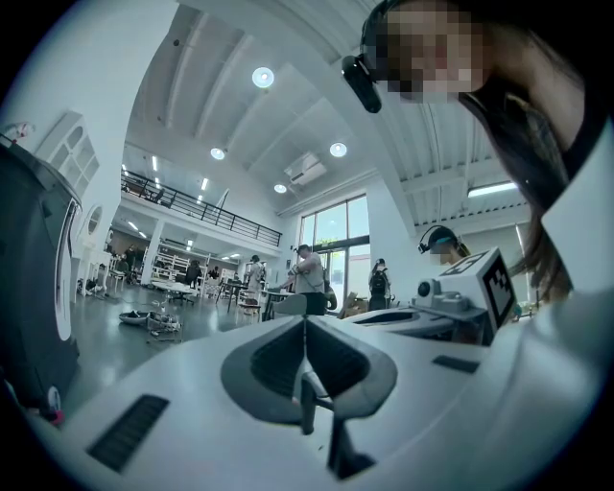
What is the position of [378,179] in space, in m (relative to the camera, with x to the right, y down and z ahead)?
(2.249, -1.977, 3.901)

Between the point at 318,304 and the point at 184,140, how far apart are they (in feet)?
22.31

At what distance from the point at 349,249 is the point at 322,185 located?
8.186 ft

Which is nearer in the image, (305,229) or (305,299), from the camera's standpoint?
(305,299)

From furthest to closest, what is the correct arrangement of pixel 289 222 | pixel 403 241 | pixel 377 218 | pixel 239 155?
pixel 289 222, pixel 239 155, pixel 377 218, pixel 403 241

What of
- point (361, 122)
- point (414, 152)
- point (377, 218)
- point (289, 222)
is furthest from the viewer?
point (289, 222)

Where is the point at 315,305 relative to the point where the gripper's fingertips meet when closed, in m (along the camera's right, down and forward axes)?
(0.138, 0.770, 1.757)

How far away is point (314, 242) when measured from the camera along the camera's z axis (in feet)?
18.21

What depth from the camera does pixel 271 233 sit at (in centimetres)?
624.9

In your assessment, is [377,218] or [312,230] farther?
[312,230]

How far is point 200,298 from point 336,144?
233.52 inches

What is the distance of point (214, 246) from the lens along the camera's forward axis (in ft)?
17.63

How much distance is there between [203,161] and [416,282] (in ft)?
24.96

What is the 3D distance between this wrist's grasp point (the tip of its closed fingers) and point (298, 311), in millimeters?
1836

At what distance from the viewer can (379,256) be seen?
11.314 feet

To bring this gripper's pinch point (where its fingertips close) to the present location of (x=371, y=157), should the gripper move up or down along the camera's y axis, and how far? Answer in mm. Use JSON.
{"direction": "up", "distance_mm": 1006}

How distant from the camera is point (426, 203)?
2.15 meters

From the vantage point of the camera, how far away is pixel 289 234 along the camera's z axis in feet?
20.49

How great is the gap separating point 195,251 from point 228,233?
195.6 centimetres

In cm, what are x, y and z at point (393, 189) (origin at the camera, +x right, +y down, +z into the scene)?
(123.7, -76.8, 174.7)

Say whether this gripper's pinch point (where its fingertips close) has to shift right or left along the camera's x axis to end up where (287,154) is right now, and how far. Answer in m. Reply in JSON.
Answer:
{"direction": "left", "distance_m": 0.595}

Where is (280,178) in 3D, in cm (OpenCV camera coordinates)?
(-97.2, -270.5, 558.2)

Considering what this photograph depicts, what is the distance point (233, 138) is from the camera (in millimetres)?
3934

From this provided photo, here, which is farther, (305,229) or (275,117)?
(305,229)

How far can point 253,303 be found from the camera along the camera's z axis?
246.5 centimetres

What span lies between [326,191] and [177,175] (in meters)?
6.00

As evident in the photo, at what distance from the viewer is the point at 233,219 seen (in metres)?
5.14
